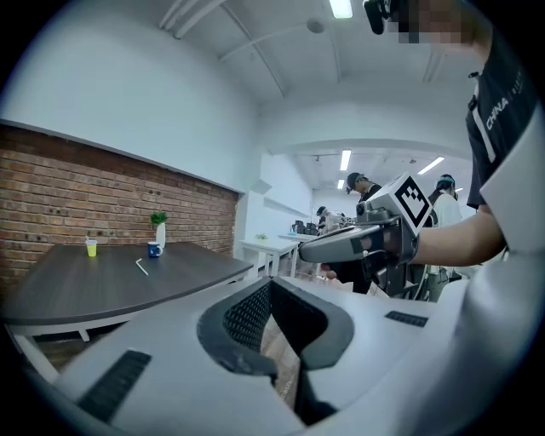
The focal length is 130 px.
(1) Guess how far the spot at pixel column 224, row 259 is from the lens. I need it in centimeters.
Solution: 88 centimeters
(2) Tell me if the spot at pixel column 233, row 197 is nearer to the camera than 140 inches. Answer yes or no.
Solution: yes
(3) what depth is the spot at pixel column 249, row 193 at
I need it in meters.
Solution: 1.81 meters
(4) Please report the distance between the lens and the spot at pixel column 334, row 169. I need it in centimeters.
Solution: 402 centimeters
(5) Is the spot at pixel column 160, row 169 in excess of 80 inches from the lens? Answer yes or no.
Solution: no
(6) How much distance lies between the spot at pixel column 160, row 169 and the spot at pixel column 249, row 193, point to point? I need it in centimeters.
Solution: 114 centimeters
